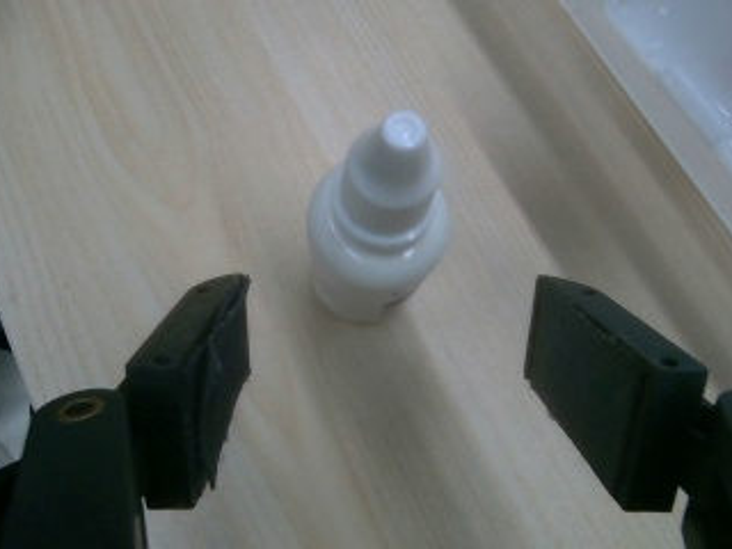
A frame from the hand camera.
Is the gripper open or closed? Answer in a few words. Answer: It is open.
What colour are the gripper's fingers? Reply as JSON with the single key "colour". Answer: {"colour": "black"}
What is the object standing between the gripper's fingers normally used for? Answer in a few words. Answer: Dispensing liquid in drops
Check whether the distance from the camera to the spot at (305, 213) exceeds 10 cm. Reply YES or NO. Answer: YES
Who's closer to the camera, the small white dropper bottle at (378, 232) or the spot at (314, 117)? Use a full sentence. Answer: Between the small white dropper bottle at (378, 232) and the spot at (314, 117), the lens is nearest to the small white dropper bottle at (378, 232).
